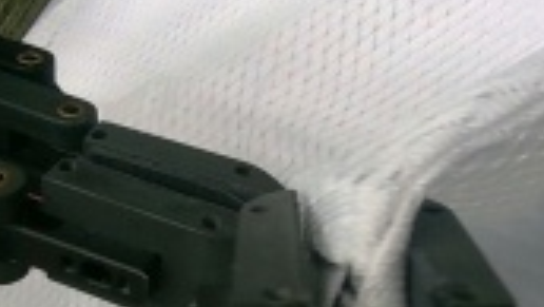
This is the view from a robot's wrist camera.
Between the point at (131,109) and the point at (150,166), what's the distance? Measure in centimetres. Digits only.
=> 16.6
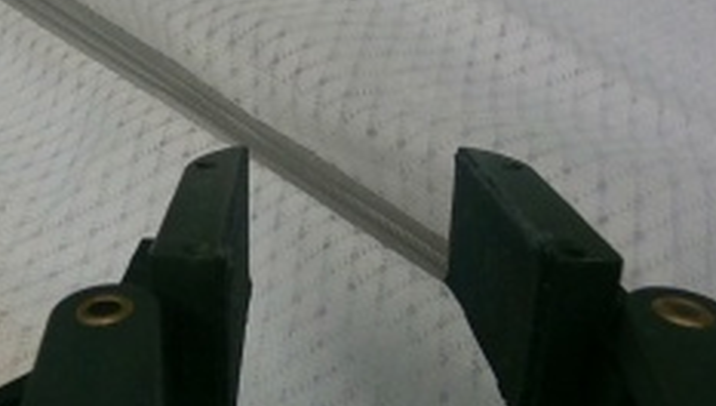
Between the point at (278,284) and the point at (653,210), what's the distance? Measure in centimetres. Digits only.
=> 8.1
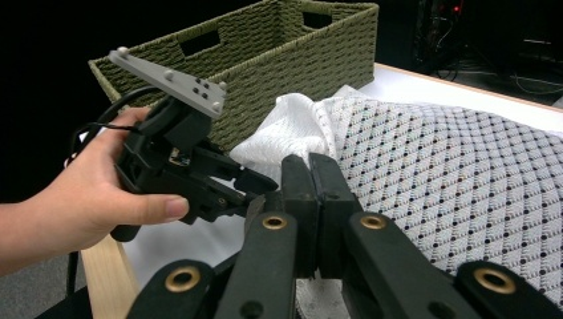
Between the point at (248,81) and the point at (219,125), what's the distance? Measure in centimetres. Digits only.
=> 6.4
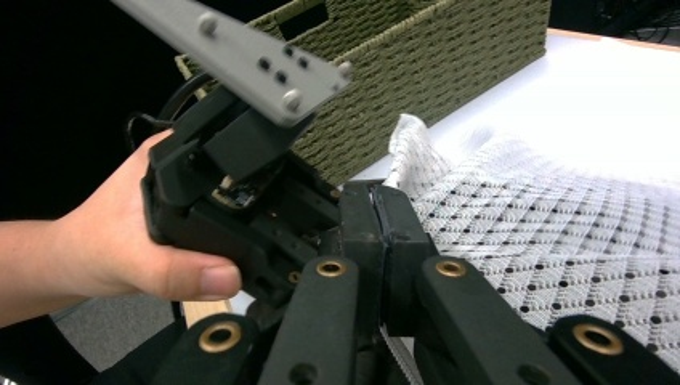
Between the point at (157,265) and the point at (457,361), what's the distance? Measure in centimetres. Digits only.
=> 11.8
